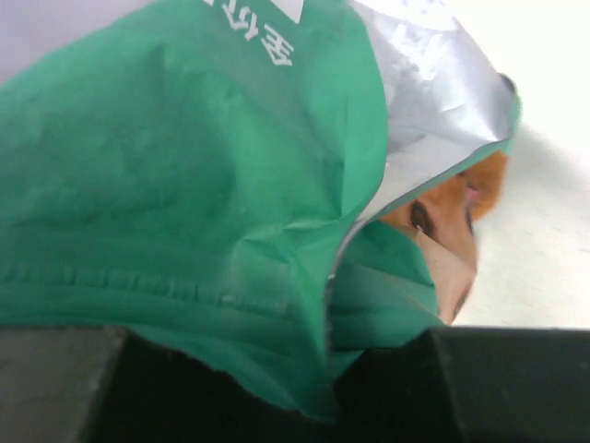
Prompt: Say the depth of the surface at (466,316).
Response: From the viewpoint of this photo, the surface at (466,316) is 33.9 centimetres away.

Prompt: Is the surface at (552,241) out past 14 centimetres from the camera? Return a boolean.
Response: True

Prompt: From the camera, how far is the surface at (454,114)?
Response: The range from the camera to the surface at (454,114) is 21.3 centimetres.

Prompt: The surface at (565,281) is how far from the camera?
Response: The range from the camera to the surface at (565,281) is 28.7 centimetres.

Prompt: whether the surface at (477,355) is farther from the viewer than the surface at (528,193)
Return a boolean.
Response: False

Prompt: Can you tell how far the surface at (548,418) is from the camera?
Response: In this image, the depth of the surface at (548,418) is roughly 2.9 centimetres.

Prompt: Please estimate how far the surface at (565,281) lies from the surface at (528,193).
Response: The surface at (565,281) and the surface at (528,193) sit about 7.6 centimetres from each other.

